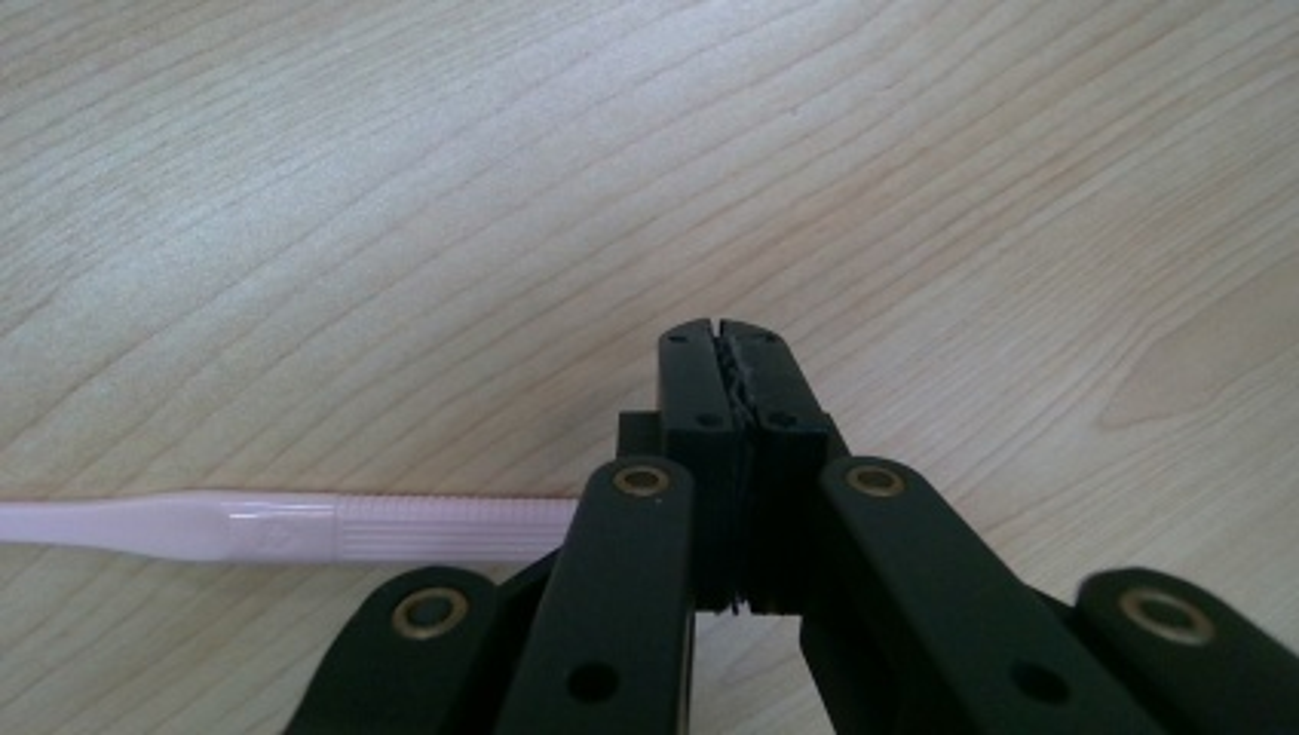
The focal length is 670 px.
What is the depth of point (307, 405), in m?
0.12
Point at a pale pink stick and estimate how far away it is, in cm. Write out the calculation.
Position in the image: (277, 525)
Endpoints: (287, 494), (287, 561)
Size in pixels = 561 − 494 = 67 px
Real size ≈ 1.2 cm
Depth = focal length × real size / size in pixels = 670 × 1.2 / 67 = 12.0 cm
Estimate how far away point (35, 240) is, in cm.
10.7
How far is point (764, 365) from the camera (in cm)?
9.2
